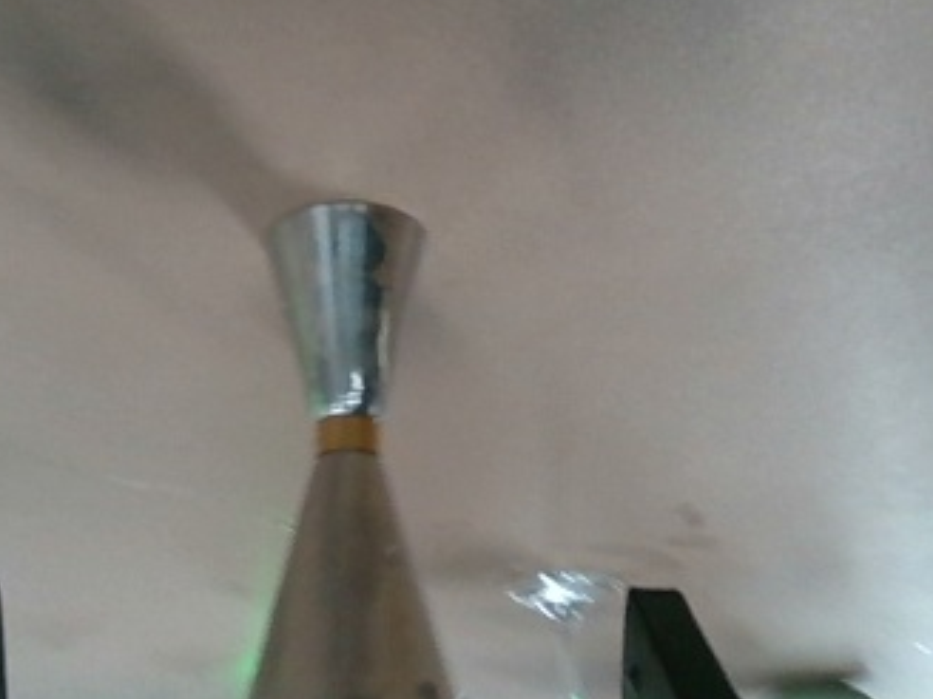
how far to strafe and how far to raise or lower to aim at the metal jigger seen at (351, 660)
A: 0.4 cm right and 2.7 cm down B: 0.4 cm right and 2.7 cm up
A
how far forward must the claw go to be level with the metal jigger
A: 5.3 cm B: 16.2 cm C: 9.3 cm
A
